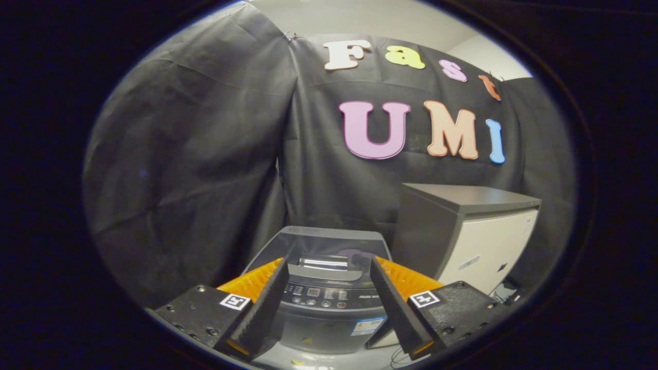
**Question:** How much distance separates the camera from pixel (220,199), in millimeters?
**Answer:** 376

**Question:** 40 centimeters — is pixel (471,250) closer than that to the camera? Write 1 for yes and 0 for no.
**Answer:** 1

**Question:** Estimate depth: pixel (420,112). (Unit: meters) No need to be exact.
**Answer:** 0.57

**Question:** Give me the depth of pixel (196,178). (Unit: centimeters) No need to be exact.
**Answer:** 29

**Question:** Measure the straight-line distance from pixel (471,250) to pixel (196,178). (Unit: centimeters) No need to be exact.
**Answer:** 58

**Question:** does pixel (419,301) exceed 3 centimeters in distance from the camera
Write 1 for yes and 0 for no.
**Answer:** 1

